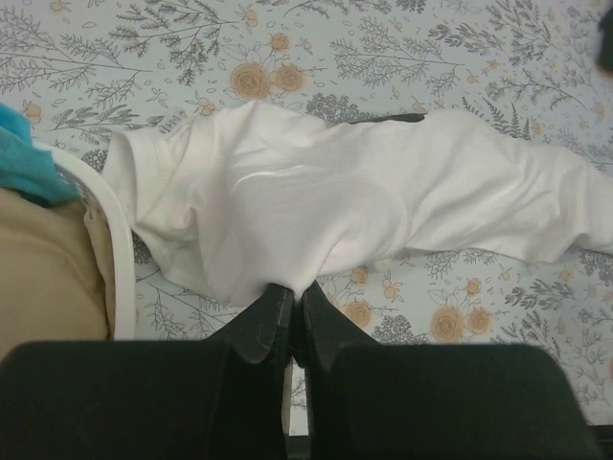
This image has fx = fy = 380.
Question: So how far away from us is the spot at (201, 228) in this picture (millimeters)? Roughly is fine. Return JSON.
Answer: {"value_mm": 275}

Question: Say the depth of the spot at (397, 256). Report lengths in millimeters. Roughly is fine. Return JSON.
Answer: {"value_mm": 393}

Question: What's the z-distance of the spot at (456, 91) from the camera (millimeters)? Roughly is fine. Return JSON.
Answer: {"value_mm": 436}

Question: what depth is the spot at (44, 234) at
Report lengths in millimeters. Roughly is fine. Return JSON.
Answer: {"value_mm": 239}

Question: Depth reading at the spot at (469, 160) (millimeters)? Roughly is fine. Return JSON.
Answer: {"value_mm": 357}

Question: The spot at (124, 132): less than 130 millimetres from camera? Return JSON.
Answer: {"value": false}

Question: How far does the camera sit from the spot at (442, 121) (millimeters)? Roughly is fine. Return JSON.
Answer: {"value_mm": 355}

